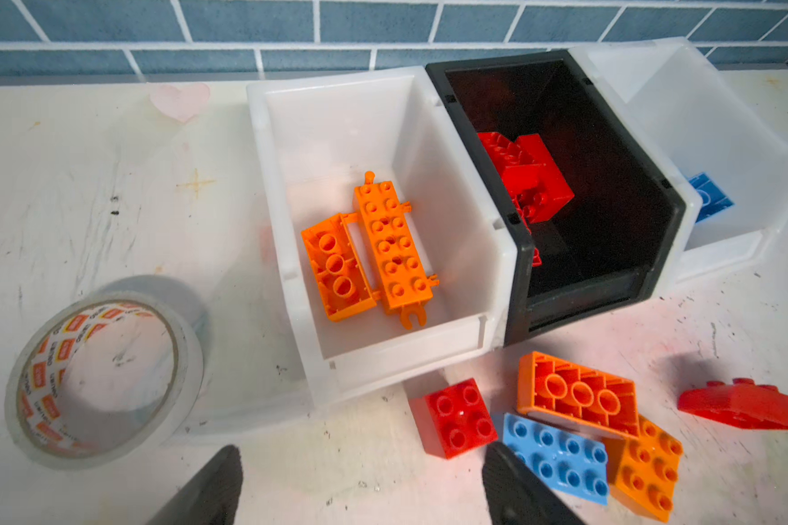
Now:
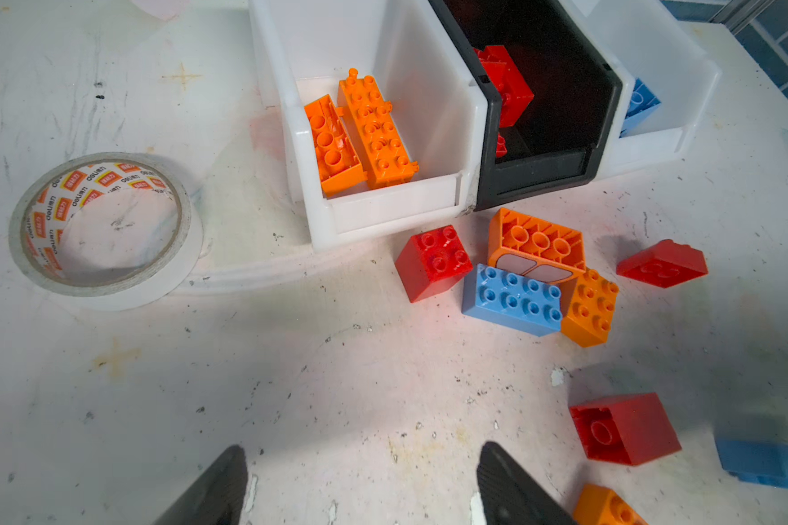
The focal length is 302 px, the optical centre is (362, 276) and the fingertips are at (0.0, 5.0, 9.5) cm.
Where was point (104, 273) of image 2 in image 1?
[101, 418]
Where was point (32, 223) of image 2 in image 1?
[30, 378]
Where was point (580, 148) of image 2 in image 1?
[633, 269]
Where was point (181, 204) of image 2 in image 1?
[178, 351]
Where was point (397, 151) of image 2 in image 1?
[413, 272]
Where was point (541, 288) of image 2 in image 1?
[582, 449]
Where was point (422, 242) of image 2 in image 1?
[436, 406]
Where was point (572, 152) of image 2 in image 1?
[621, 275]
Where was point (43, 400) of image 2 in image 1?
out of view
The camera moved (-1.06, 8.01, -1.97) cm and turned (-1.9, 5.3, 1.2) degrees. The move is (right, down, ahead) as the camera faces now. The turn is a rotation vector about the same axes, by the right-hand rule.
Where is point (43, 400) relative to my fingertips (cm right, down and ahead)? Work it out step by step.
Match in image 1: out of view, so can't triangulate
Estimated depth ≈ 16.2 cm
Right of the camera ≈ -17.2 cm
Down from the camera ≈ 6.2 cm
Offset = (right, down, depth) - fingertips = (-17.2, 6.2, 16.2) - (0.0, 5.0, 9.5) = (-17.2, 1.2, 6.7) cm
If I closed now, would that point be between the fingertips? no
